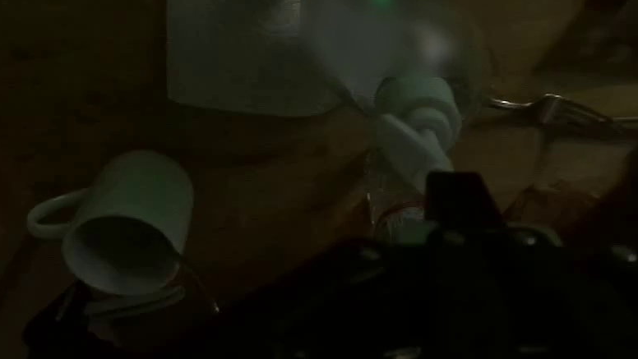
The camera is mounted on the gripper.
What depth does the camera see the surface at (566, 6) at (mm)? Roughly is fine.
The surface at (566, 6) sits about 436 mm away.
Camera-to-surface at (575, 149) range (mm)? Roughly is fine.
The depth is 516 mm.
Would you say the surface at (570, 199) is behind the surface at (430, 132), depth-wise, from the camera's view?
yes
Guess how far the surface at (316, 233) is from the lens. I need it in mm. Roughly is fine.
The camera is 561 mm from the surface at (316, 233).
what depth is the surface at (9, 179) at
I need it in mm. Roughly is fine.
Maybe 1538 mm.
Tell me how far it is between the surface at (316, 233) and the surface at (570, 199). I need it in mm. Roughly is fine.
That's roughly 236 mm.
